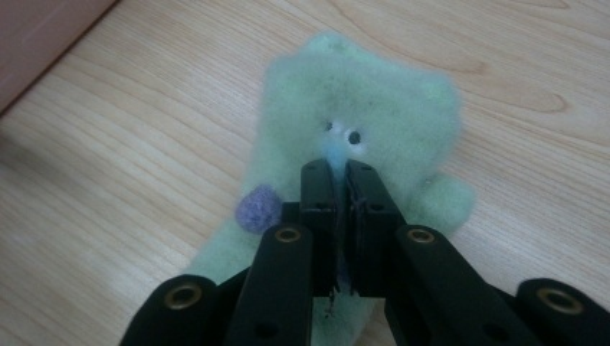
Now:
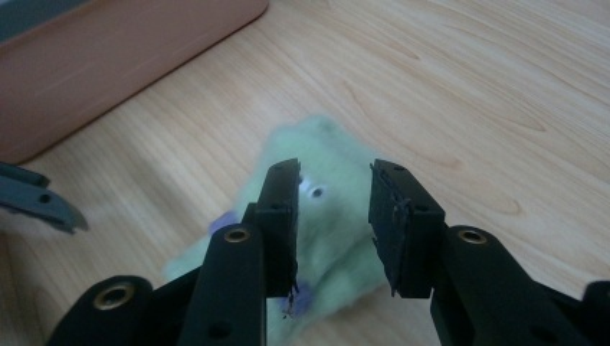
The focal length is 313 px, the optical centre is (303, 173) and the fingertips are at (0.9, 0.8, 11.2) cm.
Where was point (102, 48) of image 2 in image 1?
out of view
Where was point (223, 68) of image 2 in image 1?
[163, 8]
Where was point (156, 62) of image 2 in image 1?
[64, 14]
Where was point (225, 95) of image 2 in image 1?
[177, 42]
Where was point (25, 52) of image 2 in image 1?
out of view
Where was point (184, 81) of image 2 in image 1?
[115, 35]
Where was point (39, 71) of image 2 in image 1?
out of view
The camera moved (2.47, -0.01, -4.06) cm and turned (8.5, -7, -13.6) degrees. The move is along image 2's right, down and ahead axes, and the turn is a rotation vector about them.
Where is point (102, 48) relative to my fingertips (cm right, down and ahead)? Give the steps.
In image 1: out of view, so can't triangulate
Estimated depth: about 19.0 cm
Right of the camera = (x - centre x) * depth / focal length = (102 - 303) * 19.0 / 313 = -12.2 cm
Down from the camera = (y - centre y) * depth / focal length = (48 - 173) * 19.0 / 313 = -7.6 cm
Offset = (right, down, depth) - fingertips = (-12.2, -7.6, 19.0) - (0.9, 0.8, 11.2) = (-13.1, -8.4, 7.8) cm
Between the fingers? no
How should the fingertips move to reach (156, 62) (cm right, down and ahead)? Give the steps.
In image 1: (64, 14)
Lens distortion: small
With the camera's turn undone = (64, 14) rotated by (-8.5, 7, 13.6) degrees = (165, 38)
Disparity in y = 38 - 62 = -24 px
Pixels from centre = 38 - 173 = -135 px
Depth = (focal length * move down - pixels from centre * move ahead) / disparity = (313 * (-0.01) - (-135) * (-4.06)) / (-24) = (-3.13 - 548.1) / (-24) = -551.23 / (-24) = 23.0 cm
Right of the camera = (x - centre x) * depth / focal length = (156 - 303) * 23.0 / 313 = -10.8 cm
Down from the camera = (y - centre y) * depth / focal length = (62 - 173) * 23.0 / 313 = -8.2 cm
Offset = (right, down, depth) - fingertips = (-10.8, -8.2, 23.0) - (0.9, 0.8, 11.2) = (-11.7, -9.0, 11.8) cm
Between the fingers? no
